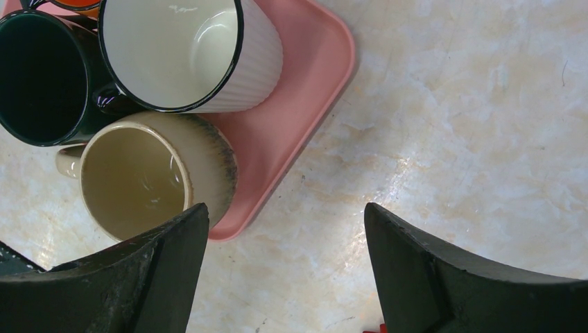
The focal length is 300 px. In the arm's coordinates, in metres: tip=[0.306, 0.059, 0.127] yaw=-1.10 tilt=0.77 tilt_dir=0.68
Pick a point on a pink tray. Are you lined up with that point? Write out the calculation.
Pink tray: pixel (266, 131)
Where the gripper would land if lowered straight down: (314, 176)
Gap right in the image ≈ -0.042 m
Gap up in the image ≈ 0.038 m
Image right, in the arm's axes = (cos(yaw), sin(yaw)) = (cos(-1.10), sin(-1.10)) = (0.454, -0.891)
Image up, in the arm's axes = (-sin(yaw), cos(yaw)) = (0.891, 0.454)
Move = gap right * image right + gap up * image up = -0.042 * (0.454, -0.891) + 0.038 * (0.891, 0.454) = (0.015, 0.055) m
New position = tip + move = (0.306, 0.059) + (0.015, 0.055) = (0.321, 0.114) m
Distance to move = sqrt(0.015^2 + 0.055^2) = 0.057 m
Lined up (within 0.02 m)? 0.057 >= 0.02, so no
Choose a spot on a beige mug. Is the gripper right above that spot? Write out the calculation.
Beige mug: pixel (154, 166)
Where the gripper would land if lowered straight down: (314, 176)
Gap right in the image ≈ -0.123 m
Gap up in the image ≈ 0.010 m
Image right, in the arm's axes = (cos(yaw), sin(yaw)) = (cos(-1.10), sin(-1.10)) = (0.454, -0.891)
Image up, in the arm's axes = (-sin(yaw), cos(yaw)) = (0.891, 0.454)
Move = gap right * image right + gap up * image up = -0.123 * (0.454, -0.891) + 0.010 * (0.891, 0.454) = (-0.047, 0.114) m
New position = tip + move = (0.306, 0.059) + (-0.047, 0.114) = (0.259, 0.173) m
Distance to move = sqrt((-0.047)^2 + 0.114^2) = 0.123 m
Lined up (within 0.02 m)? 0.123 >= 0.02, so no
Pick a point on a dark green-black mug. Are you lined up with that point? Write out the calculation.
Dark green-black mug: pixel (55, 79)
Where the gripper would land if lowered straight down: (314, 176)
Gap right in the image ≈ -0.200 m
Gap up in the image ≈ 0.079 m
Image right, in the arm's axes = (cos(yaw), sin(yaw)) = (cos(-1.10), sin(-1.10)) = (0.454, -0.891)
Image up, in the arm's axes = (-sin(yaw), cos(yaw)) = (0.891, 0.454)
Move = gap right * image right + gap up * image up = -0.200 * (0.454, -0.891) + 0.079 * (0.891, 0.454) = (-0.020, 0.214) m
New position = tip + move = (0.306, 0.059) + (-0.020, 0.214) = (0.286, 0.273) m
Distance to move = sqrt((-0.020)^2 + 0.214^2) = 0.215 m
Lined up (within 0.02 m)? 0.215 >= 0.02, so no
